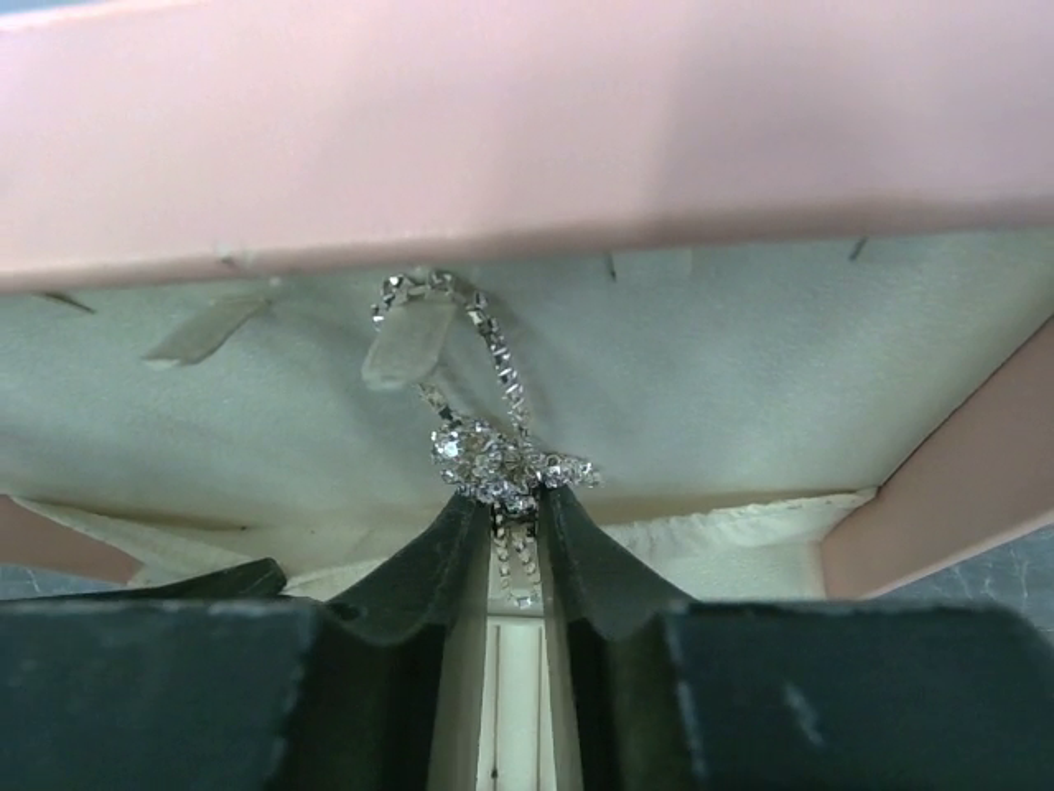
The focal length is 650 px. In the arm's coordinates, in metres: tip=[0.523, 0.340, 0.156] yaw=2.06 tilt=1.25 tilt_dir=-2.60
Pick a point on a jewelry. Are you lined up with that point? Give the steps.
Jewelry: pixel (499, 468)
Where the gripper would land if lowered straight down: (516, 486)
Error right in the image ≈ 0.003 m
Error up in the image ≈ -0.004 m
Image right, in the arm's axes = (cos(yaw), sin(yaw)) = (cos(2.06), sin(2.06)) = (-0.470, 0.883)
Image up, in the arm's axes = (-sin(yaw), cos(yaw)) = (-0.883, -0.470)
Move = error right × image right + error up × image up = 0.003 × (-0.470, 0.883) + (-0.004) × (-0.883, -0.470) = (0.002, 0.005) m
New position = tip + move = (0.523, 0.340) + (0.002, 0.005) = (0.525, 0.345) m
Distance to move = √(0.002² + 0.005²) = 0.005 m
Lined up (within 0.02 m)? 0.005 < 0.02, so yes
